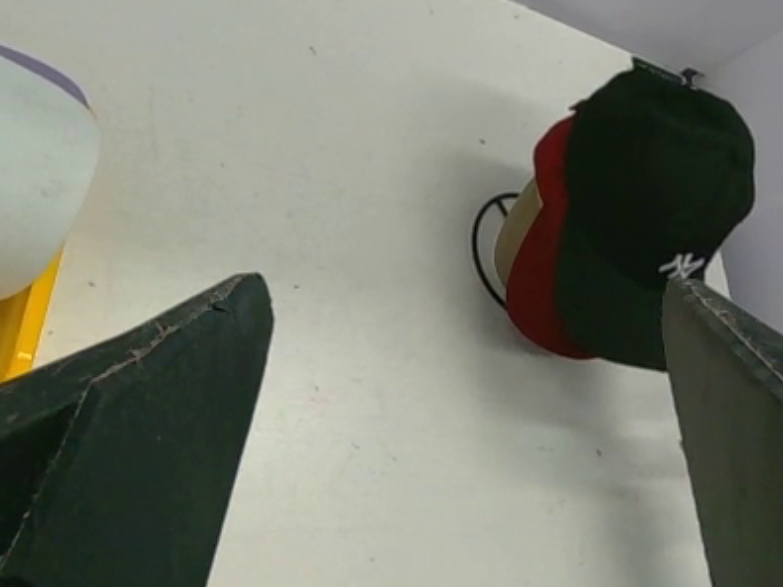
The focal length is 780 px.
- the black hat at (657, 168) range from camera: 63.2 centimetres
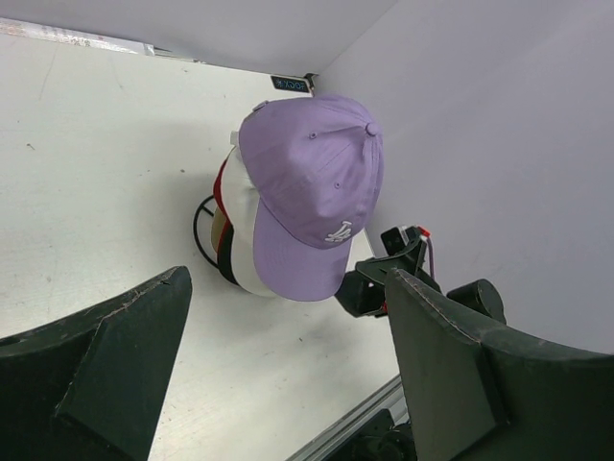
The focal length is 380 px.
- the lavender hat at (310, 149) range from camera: 39.1 centimetres
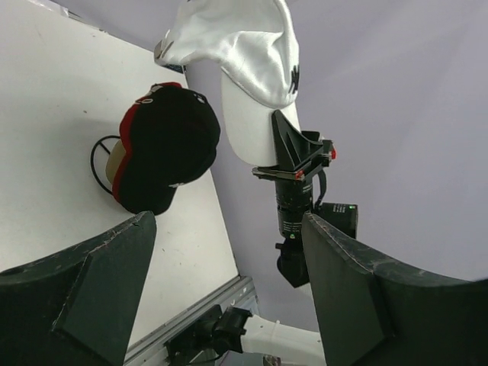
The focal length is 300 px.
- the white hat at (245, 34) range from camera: 32.6 centimetres
